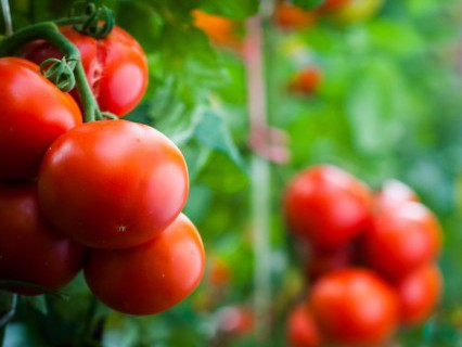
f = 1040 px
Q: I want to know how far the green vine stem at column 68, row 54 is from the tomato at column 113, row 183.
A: 0.067 m
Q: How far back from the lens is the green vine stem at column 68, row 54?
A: 0.465 m
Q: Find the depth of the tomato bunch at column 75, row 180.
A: 0.436 m
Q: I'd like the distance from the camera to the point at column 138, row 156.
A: 0.439 m
